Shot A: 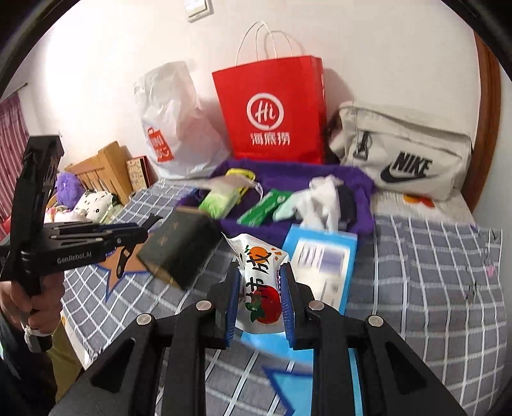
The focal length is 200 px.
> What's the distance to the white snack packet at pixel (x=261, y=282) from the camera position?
0.10m
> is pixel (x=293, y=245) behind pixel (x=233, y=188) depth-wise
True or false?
false
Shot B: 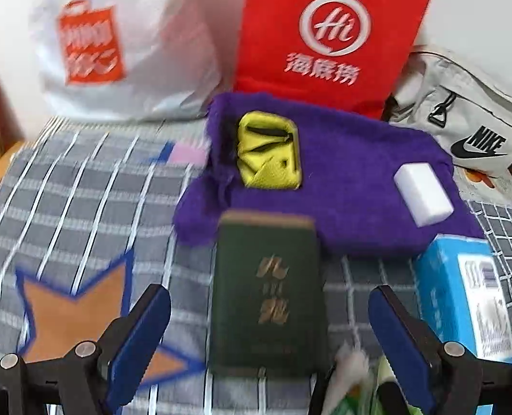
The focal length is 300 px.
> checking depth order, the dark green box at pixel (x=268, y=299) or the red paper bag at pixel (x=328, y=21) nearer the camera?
the dark green box
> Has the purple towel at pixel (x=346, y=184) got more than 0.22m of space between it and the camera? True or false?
true
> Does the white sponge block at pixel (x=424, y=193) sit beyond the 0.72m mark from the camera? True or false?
false
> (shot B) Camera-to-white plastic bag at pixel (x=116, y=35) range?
0.23m
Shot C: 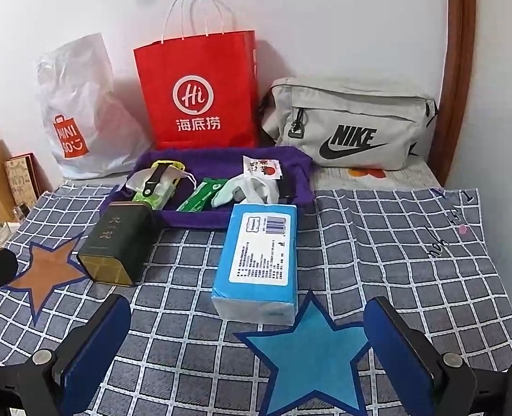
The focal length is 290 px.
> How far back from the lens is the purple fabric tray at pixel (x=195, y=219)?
0.43m
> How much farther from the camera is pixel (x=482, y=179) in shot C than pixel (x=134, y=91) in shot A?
0.16m
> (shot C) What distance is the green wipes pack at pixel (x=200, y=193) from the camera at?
0.51m
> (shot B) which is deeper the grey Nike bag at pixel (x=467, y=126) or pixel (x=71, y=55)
the grey Nike bag at pixel (x=467, y=126)
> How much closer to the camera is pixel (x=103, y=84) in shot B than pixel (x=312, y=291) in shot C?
0.07m
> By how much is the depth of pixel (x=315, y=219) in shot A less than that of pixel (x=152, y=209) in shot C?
0.17m
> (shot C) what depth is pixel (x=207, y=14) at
0.53m
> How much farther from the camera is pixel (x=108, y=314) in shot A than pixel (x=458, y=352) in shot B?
0.17m
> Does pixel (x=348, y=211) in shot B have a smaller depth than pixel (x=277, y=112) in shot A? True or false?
true
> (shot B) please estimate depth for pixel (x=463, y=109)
0.36m
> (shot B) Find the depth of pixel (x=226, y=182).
0.29m
